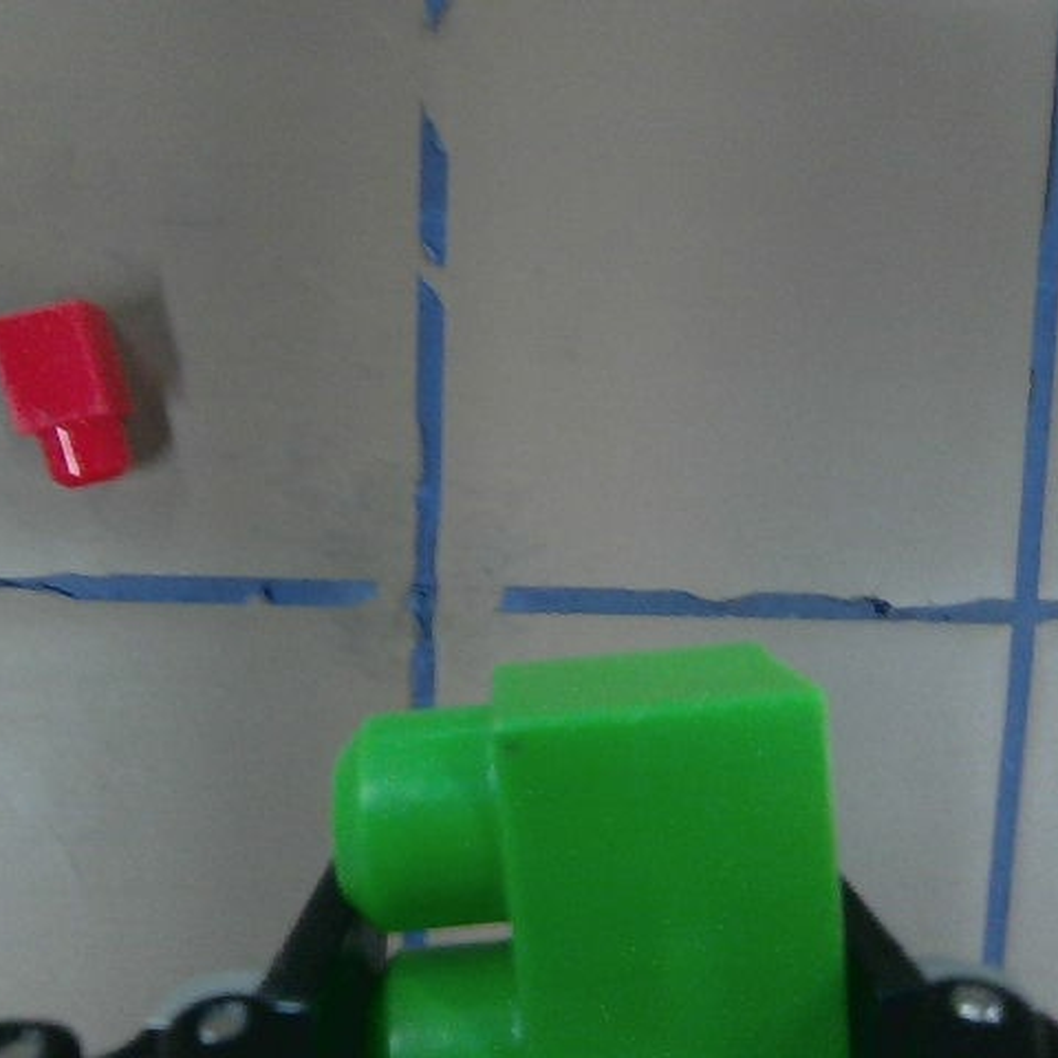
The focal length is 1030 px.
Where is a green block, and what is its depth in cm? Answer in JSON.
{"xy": [633, 805], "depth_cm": 11.0}
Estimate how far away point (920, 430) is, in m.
0.396
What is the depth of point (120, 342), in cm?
36.0
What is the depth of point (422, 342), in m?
0.371
